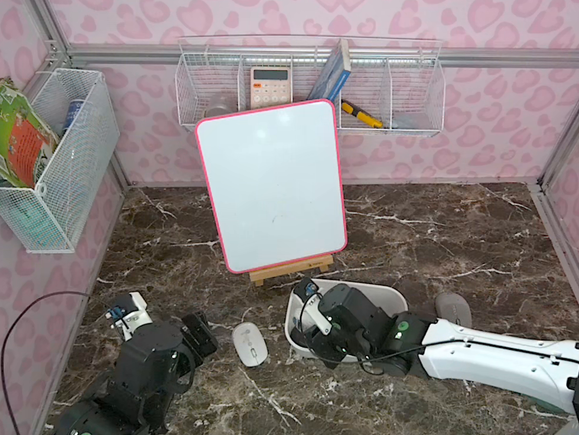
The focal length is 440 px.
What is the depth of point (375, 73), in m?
0.992
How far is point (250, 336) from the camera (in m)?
0.916
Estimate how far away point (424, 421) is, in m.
0.834
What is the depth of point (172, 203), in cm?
119.6
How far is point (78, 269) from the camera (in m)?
1.070
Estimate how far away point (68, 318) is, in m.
1.013
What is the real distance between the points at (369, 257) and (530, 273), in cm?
37.9
